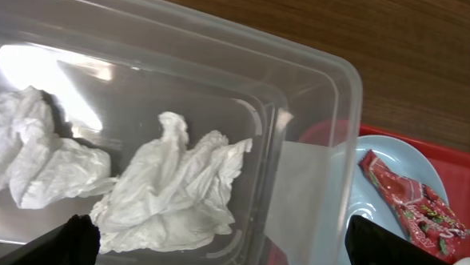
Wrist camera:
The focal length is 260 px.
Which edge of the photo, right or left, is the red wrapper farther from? Left
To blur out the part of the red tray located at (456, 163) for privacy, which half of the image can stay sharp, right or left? Left
